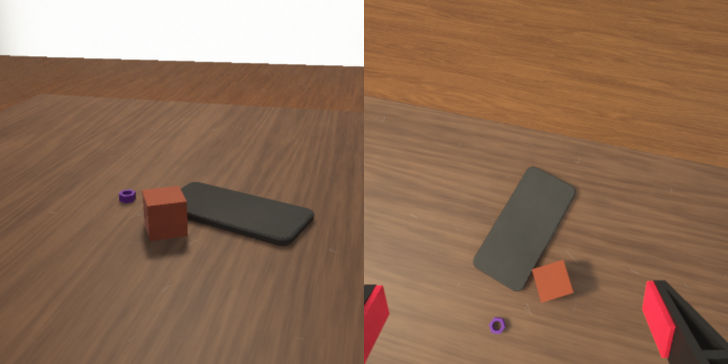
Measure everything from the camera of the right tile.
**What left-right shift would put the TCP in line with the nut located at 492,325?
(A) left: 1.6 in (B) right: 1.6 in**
(A)

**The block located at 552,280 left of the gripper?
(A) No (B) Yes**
(A)

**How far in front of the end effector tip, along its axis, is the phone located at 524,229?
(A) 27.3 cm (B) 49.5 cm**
(A)

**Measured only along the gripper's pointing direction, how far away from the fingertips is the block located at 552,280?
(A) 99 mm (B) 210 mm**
(B)

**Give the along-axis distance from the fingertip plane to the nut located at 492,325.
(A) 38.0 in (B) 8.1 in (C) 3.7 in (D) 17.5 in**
(B)

